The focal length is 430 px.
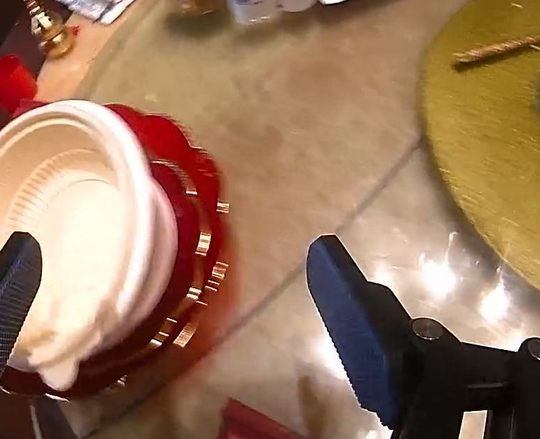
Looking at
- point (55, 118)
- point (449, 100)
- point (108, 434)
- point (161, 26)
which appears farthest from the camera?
point (161, 26)

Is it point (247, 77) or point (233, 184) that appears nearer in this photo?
point (233, 184)

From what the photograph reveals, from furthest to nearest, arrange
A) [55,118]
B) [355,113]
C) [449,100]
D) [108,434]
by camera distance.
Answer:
[355,113], [449,100], [108,434], [55,118]

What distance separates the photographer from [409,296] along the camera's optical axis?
0.916 feet

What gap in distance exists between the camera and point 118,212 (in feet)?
0.753

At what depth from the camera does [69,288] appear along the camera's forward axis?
0.740 ft

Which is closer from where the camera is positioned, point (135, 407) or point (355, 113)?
point (135, 407)

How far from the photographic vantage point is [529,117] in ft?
0.964

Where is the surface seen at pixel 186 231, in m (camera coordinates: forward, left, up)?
(0.237, 0.046, -0.007)

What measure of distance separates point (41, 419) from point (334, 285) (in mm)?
269

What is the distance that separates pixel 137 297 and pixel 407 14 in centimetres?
36.6

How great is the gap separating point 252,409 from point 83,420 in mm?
122

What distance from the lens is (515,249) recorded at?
25.8 centimetres

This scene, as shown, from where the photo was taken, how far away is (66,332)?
18.2 cm

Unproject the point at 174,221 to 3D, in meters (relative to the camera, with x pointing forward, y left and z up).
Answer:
(0.233, 0.052, -0.002)

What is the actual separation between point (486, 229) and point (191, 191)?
19.5 centimetres

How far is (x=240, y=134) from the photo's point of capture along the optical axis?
1.153ft

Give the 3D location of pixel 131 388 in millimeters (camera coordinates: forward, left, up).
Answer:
(273, 88, -120)

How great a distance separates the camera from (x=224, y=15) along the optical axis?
41.9 centimetres

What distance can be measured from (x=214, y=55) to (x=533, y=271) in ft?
1.102

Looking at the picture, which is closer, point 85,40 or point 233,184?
point 233,184

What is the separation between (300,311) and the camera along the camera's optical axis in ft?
0.937

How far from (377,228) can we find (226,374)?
0.142 m
